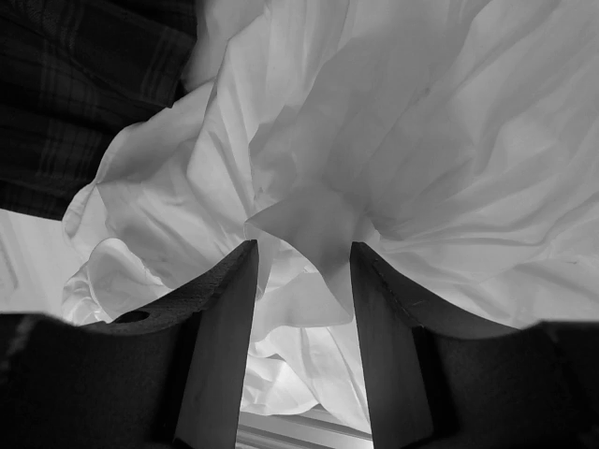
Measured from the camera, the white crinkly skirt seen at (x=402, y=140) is 19cm away.
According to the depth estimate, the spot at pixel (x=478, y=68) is 19cm from the camera.
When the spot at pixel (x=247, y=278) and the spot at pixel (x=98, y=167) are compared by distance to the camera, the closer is the spot at pixel (x=247, y=278).
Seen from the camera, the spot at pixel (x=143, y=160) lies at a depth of 29cm.
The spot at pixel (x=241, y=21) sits 25cm from the camera.
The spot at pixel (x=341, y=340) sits 26cm from the camera.
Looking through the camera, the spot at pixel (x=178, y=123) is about 27cm away.
